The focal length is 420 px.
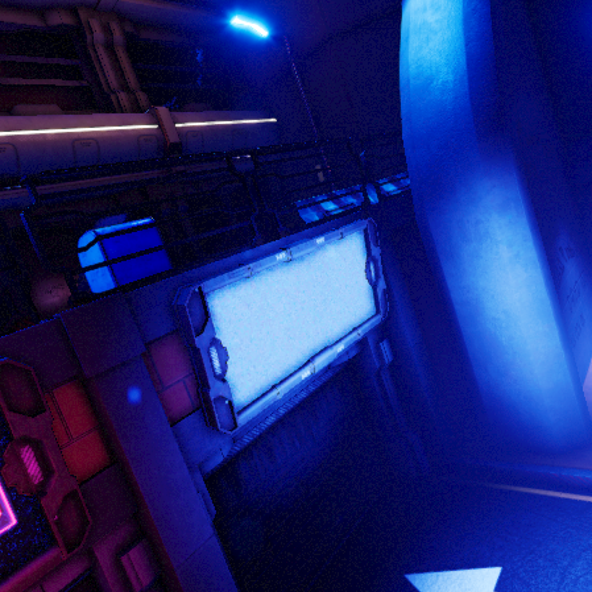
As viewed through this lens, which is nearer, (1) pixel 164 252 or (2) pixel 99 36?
(1) pixel 164 252

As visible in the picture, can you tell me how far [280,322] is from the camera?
497 centimetres

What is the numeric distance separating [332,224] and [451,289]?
237cm

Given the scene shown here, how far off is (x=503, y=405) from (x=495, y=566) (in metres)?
2.57

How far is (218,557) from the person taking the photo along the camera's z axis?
156 inches

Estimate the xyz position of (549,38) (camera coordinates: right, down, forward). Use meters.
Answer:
(5.97, -6.15, 11.28)

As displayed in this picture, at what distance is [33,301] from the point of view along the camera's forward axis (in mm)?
8798

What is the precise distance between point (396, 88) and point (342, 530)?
11.6 m

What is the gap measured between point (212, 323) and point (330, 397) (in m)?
3.62

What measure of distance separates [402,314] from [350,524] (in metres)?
3.58

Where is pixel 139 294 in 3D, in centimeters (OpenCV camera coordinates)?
(-150, -1, 385)

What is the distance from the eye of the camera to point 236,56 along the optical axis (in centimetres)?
1455

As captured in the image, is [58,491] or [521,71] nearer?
[58,491]

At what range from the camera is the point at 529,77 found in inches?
396

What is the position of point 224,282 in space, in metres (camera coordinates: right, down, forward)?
(-0.74, -0.12, 4.19)

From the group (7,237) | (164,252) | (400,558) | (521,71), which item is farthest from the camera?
(521,71)

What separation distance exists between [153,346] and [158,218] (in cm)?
792

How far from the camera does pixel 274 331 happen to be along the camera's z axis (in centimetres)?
489

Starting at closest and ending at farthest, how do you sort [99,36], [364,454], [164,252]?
[164,252] < [364,454] < [99,36]

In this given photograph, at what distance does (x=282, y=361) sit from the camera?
4996 mm

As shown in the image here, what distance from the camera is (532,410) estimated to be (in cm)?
714

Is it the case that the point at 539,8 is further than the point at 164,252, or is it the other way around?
the point at 539,8

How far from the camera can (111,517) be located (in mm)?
3484
